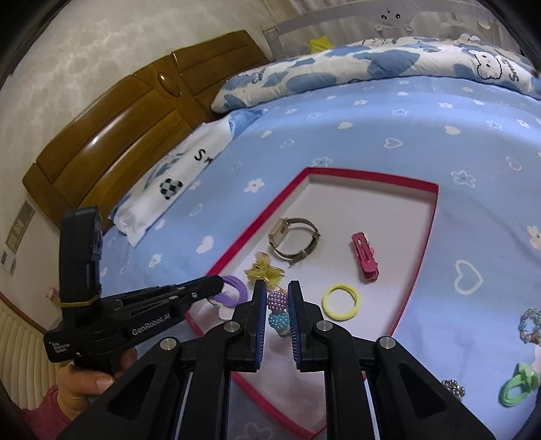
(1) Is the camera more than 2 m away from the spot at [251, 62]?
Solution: No.
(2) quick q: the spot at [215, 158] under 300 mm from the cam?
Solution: No.
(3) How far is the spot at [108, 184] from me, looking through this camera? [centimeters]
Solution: 69.1
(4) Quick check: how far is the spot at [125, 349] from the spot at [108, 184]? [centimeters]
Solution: 93.0
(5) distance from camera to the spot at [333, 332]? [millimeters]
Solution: 69
